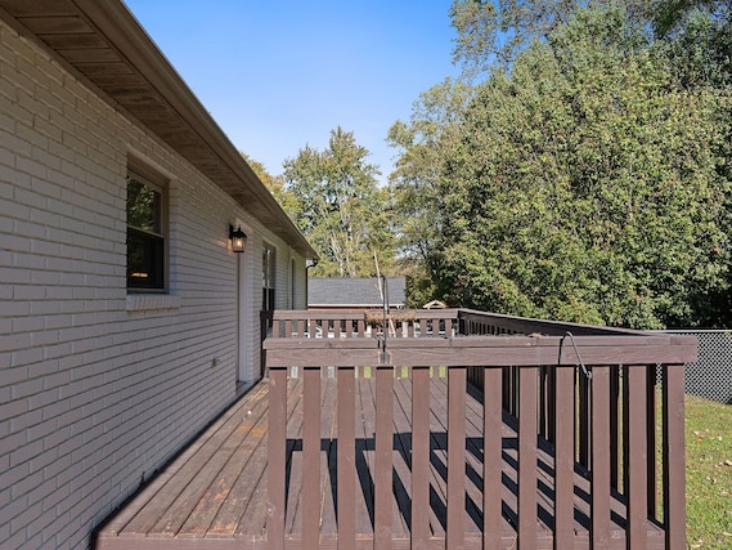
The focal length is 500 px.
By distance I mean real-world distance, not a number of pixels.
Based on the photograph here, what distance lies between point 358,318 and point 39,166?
4107 millimetres

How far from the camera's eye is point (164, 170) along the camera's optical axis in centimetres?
376

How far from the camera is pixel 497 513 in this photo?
229 centimetres

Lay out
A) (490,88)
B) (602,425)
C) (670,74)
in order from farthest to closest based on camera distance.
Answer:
(490,88)
(670,74)
(602,425)

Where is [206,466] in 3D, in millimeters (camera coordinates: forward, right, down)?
(3351, -1078, 1294)

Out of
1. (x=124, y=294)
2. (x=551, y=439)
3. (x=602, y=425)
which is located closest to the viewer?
(x=602, y=425)

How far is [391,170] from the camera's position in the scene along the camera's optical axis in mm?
29912

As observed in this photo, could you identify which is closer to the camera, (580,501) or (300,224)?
(580,501)

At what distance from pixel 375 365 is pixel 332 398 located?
119 inches

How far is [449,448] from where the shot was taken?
230 centimetres

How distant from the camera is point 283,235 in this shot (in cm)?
968

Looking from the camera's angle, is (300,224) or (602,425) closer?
(602,425)

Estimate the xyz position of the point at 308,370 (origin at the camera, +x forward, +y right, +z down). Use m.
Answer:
(2.28, -0.27, 0.43)

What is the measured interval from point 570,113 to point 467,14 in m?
10.7

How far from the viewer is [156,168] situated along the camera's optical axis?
3.64 m

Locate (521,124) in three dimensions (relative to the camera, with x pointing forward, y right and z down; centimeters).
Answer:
(1063, 327, -317)

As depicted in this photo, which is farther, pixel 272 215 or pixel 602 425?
pixel 272 215

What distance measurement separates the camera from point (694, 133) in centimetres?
936

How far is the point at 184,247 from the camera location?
421 centimetres

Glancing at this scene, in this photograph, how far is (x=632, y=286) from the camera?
929 centimetres

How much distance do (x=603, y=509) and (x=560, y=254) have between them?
25.6ft

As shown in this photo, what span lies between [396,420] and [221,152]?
2.59 meters

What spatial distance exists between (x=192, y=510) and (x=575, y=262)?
8.48 metres
